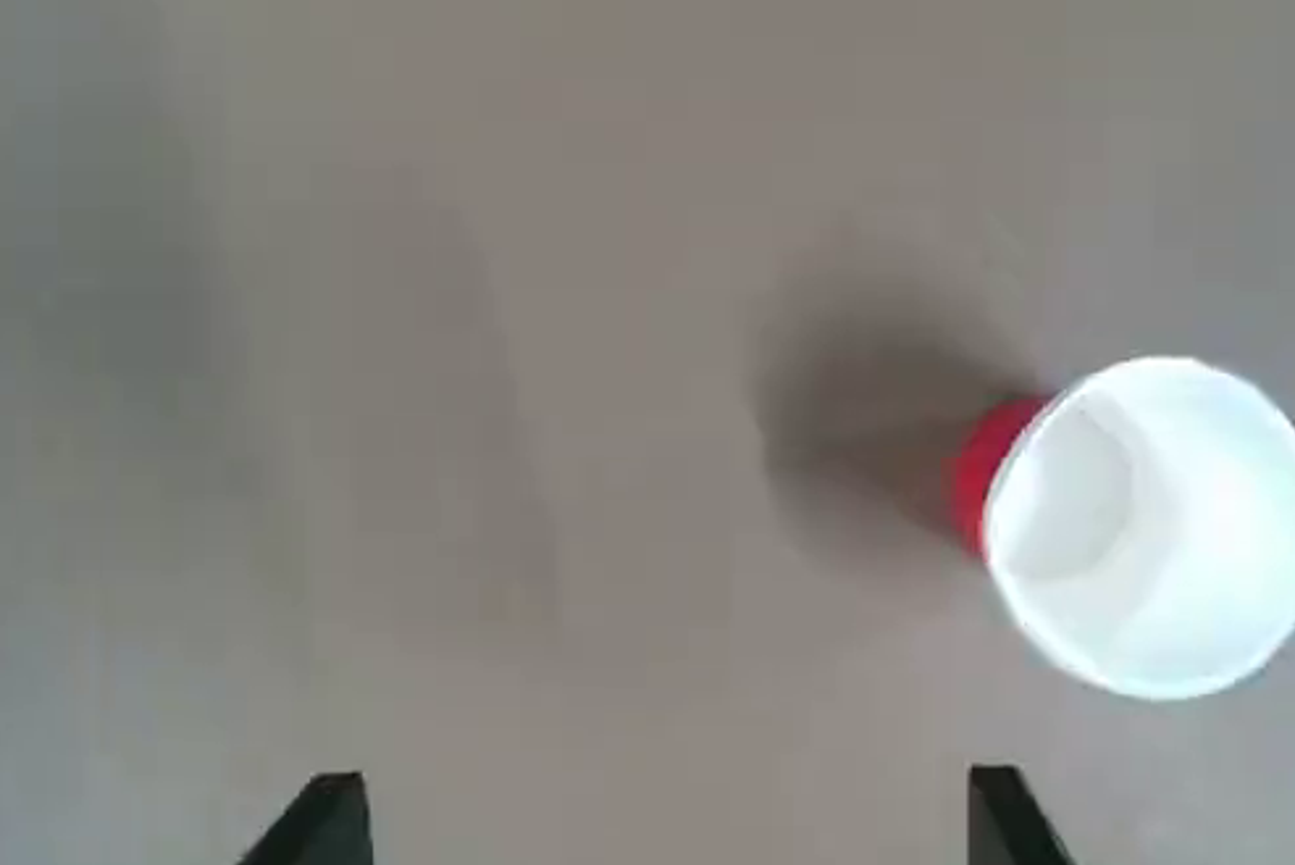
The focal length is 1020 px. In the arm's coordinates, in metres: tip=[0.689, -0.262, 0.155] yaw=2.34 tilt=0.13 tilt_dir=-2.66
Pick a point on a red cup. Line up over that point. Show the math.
Red cup: at (967, 492)
Spot straight below the gripper: (689, 610)
Offset right in the image: about 0.077 m
Offset up in the image: about 0.034 m
Image right, in the arm's axes = (cos(yaw), sin(yaw)) = (cos(2.34), sin(2.34)) = (-0.696, 0.718)
Image up, in the arm's axes = (-sin(yaw), cos(yaw)) = (-0.718, -0.696)
Move = offset right * image right + offset up * image up = 0.077 * (-0.696, 0.718) + 0.034 * (-0.718, -0.696) = (-0.078, 0.032) m
Target = tip + move = (0.689, -0.262) + (-0.078, 0.032) = (0.611, -0.230) m
Distance to move = sqrt((-0.078)^2 + 0.032^2) = 0.084 m
Lined up before moving (within 0.02 m)? 0.084 >= 0.02, so no
